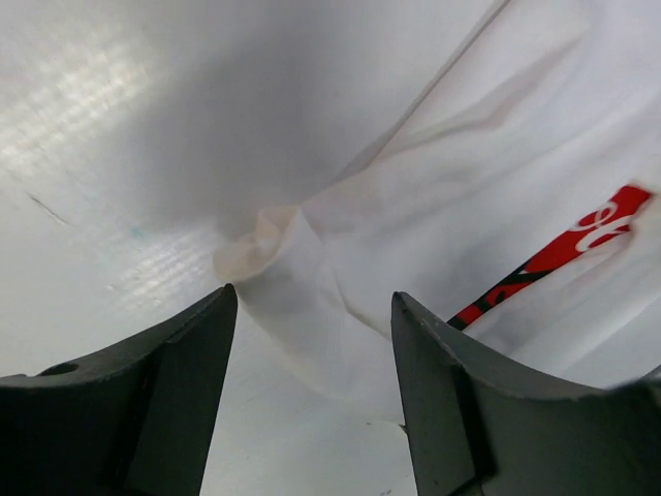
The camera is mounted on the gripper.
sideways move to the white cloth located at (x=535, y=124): right 0.113 m
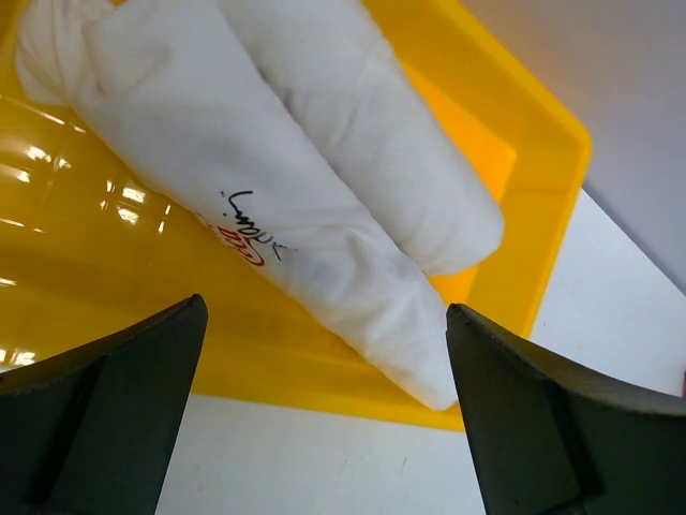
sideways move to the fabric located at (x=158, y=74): left 0.067 m
